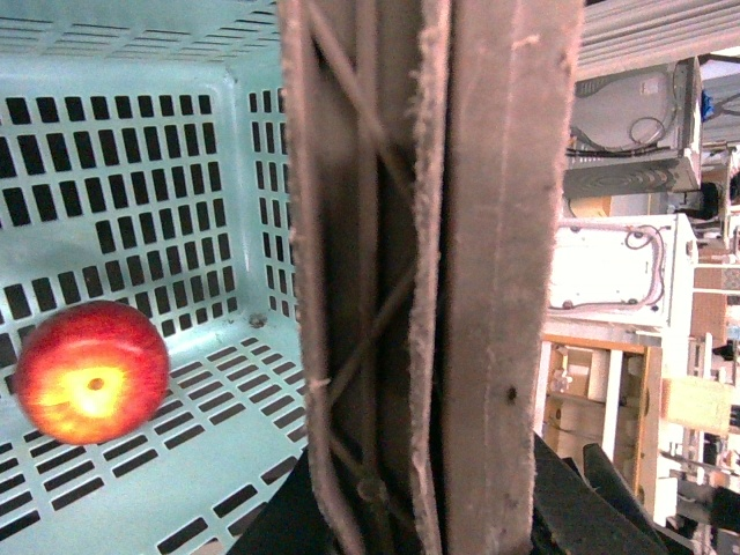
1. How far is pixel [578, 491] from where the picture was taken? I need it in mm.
Approximately 64 mm.
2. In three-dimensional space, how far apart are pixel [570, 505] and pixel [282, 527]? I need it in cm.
Approximately 4 cm.
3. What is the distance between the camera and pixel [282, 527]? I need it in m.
Approximately 0.06 m.
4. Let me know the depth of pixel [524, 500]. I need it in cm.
Approximately 5 cm.
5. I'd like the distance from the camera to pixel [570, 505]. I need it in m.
Approximately 0.06 m.
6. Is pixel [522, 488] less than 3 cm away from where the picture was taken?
Nope.
